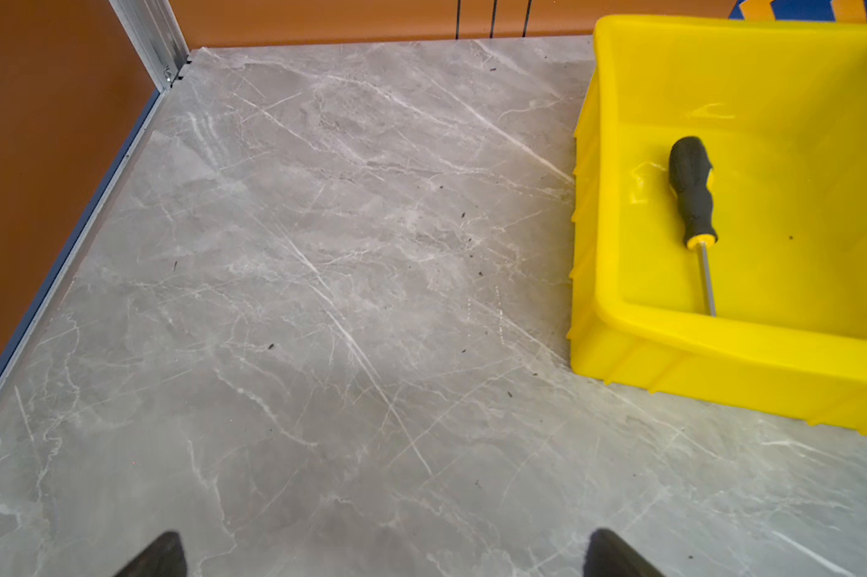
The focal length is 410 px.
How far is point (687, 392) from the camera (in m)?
0.23
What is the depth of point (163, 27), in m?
0.47
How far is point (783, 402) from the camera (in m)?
0.21
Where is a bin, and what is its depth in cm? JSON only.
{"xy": [770, 366], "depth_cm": 16.4}
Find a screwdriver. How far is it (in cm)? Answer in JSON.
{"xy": [693, 192], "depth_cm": 27.2}
